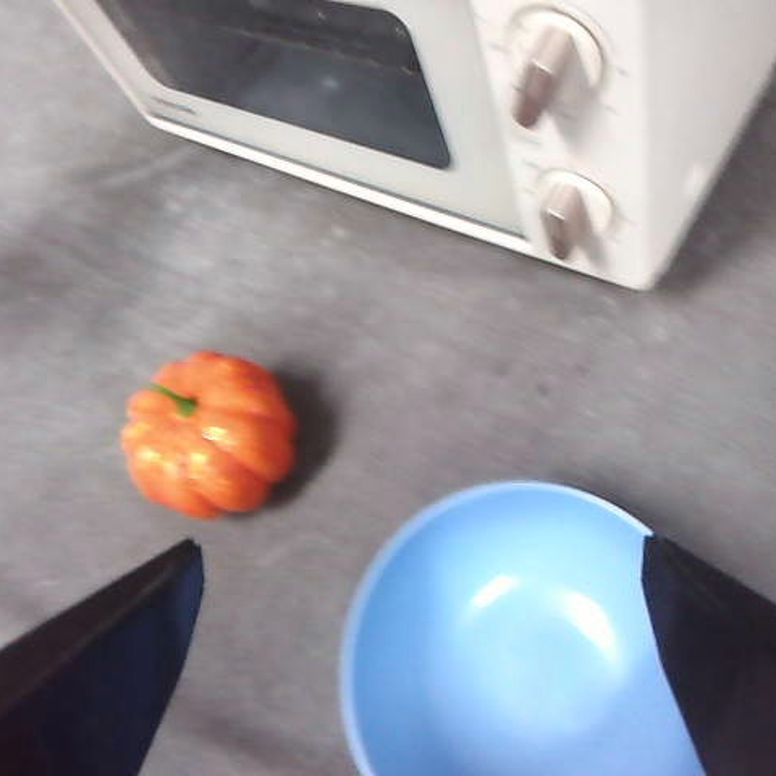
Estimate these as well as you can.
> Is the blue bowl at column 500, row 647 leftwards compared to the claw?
No
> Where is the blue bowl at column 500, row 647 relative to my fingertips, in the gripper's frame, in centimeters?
Right by 3.2cm, down by 14.2cm, forward by 14.2cm
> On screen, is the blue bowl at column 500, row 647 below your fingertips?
Yes
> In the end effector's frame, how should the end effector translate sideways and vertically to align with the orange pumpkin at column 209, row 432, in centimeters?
Left by 10.1cm, down by 7.3cm
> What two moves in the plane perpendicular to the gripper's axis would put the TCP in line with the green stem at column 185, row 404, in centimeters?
Left by 11.4cm, down by 6.3cm
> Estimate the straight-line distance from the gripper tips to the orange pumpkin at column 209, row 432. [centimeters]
24.3cm
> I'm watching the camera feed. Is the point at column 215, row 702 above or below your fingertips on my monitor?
Below
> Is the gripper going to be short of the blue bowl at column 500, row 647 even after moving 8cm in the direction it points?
Yes
